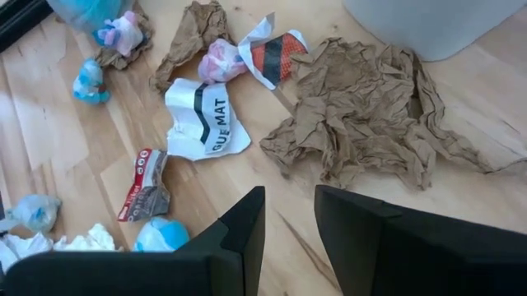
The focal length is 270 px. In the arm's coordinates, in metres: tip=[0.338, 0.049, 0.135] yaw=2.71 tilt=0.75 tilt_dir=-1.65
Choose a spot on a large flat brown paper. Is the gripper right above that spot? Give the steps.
Large flat brown paper: at (362, 116)
Where the gripper would land: (325, 221)
Gap right in the picture ≈ 0.042 m
Gap up in the picture ≈ 0.095 m
Picture right, in the arm's axes = (cos(yaw), sin(yaw)) = (cos(2.71), sin(2.71)) = (-0.908, 0.418)
Picture up, in the arm's axes = (-sin(yaw), cos(yaw)) = (-0.418, -0.908)
Move = gap right × picture right + gap up × picture up = 0.042 × (-0.908, 0.418) + 0.095 × (-0.418, -0.908) = (-0.078, -0.069) m
Target = tip + move = (0.338, 0.049) + (-0.078, -0.069) = (0.260, -0.020) m
Distance to move = √((-0.078)² + (-0.069)²) = 0.104 m
Lined up (within 0.02 m)? 0.104 ≥ 0.02, so no
